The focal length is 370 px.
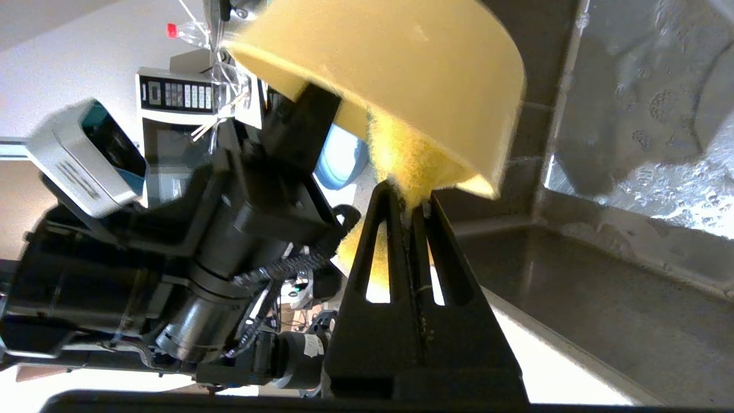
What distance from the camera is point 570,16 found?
1.444ft

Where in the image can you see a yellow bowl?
(413, 63)

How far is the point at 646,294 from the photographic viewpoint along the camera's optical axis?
1.064ft

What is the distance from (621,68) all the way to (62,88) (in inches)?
65.00

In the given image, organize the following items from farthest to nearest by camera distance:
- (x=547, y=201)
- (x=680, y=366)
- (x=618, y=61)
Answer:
(x=547, y=201)
(x=618, y=61)
(x=680, y=366)

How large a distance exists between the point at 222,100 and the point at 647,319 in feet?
3.498

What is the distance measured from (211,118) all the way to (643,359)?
115.4 centimetres

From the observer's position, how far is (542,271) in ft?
1.202

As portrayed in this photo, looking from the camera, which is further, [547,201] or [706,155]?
[547,201]

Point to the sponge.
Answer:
(401, 160)

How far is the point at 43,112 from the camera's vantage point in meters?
1.291

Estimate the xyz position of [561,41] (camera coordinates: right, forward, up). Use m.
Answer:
(0.240, 0.448, 0.203)

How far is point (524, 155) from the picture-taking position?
1.559 ft

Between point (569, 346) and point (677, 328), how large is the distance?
9.8 cm

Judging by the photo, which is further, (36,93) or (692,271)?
(36,93)

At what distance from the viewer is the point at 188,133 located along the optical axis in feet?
3.766

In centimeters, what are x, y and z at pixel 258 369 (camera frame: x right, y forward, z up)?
(-14.7, 49.9, -22.1)

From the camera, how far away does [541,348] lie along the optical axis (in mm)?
265

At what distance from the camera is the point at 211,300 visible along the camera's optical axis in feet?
0.738
